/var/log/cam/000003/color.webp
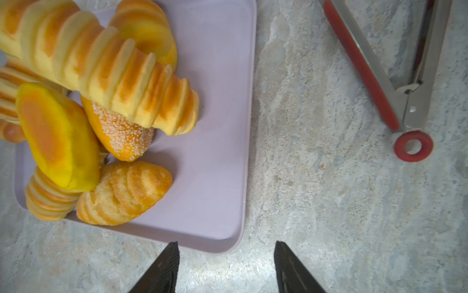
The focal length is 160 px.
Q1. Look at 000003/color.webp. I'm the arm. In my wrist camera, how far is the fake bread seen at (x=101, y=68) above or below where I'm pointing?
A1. up 8.8cm

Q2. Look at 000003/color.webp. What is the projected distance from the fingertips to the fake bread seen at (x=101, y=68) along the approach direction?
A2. about 7.6cm

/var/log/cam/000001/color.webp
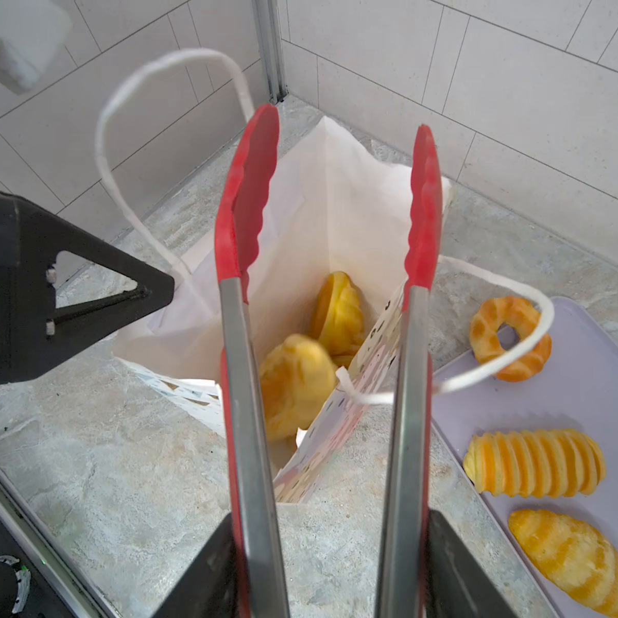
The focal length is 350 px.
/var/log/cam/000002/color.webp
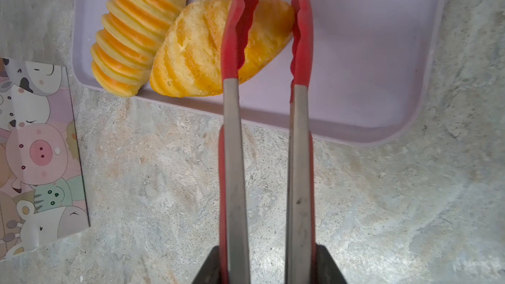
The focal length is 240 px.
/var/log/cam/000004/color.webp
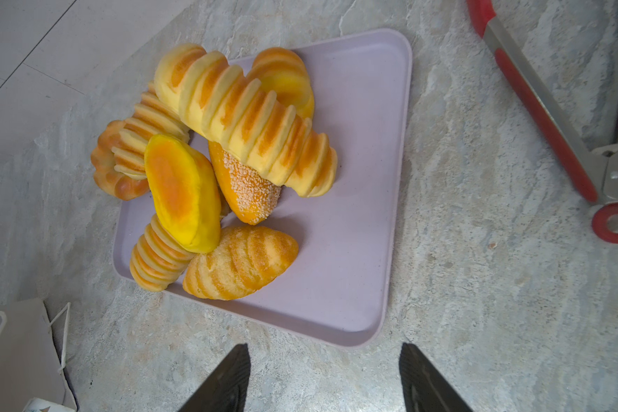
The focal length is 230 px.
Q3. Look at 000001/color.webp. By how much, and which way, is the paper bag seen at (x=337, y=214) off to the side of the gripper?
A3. right 0.9cm

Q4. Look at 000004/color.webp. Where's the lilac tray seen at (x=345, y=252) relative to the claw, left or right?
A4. right

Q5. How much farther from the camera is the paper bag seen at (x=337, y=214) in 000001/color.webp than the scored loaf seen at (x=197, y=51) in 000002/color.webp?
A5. 13.4cm

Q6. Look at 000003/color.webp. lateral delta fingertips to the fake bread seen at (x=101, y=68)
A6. left 9.0cm

